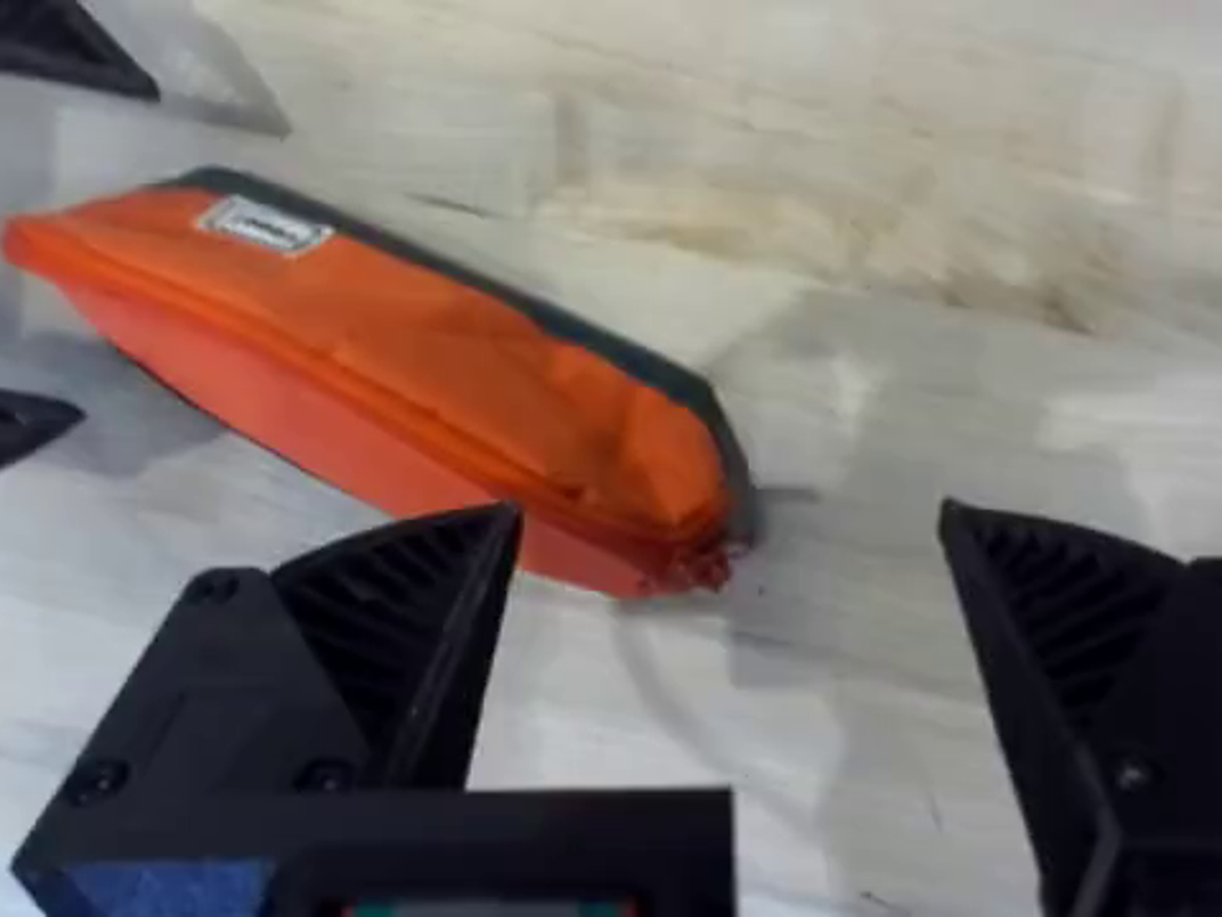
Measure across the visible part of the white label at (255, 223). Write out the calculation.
Physical span ~ 3.7 cm
Opposite edges: (213, 211), (322, 244)
Apparent span = sqrt((322 - 213)**2 + (244 - 211)**2) = 114 px
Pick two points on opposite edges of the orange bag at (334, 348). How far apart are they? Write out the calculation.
Physical span ~ 24.6 cm
Opposite edges: (31, 216), (752, 531)
Apparent span = sqrt((752 - 31)**2 + (531 - 216)**2) = 787 px
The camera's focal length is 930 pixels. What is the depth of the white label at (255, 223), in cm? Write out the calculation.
Distance = focal length * physical span / apparent span = 930 * 3.7 / 114 = 30.2 cm
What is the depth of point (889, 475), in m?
0.335
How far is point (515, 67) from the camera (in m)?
0.335
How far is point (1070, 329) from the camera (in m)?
0.327
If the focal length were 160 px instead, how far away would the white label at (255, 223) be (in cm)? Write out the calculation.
Distance = focal length * physical span / apparent span = 160 * 3.7 / 114 = 5.2 cm
